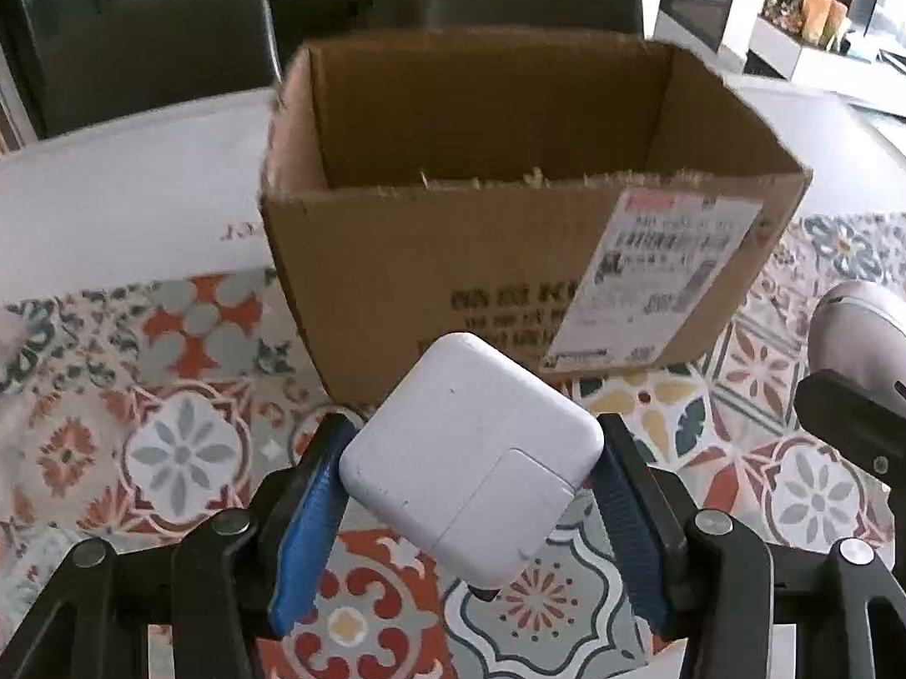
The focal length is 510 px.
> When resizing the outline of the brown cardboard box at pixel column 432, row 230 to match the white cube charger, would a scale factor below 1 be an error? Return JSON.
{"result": "no"}
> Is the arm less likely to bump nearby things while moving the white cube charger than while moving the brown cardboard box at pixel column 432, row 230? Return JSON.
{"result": "yes"}
